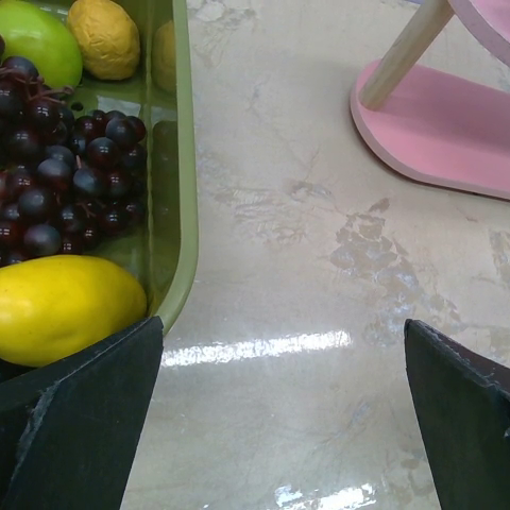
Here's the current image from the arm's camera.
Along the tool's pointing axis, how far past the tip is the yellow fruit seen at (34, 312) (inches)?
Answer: Approx. 1.5 inches.
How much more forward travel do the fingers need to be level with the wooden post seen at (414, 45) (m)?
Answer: 0.344 metres forward.
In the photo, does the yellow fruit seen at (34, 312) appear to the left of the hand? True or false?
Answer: True.
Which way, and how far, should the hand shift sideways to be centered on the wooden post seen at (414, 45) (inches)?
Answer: My estimate is 4.7 inches to the right.
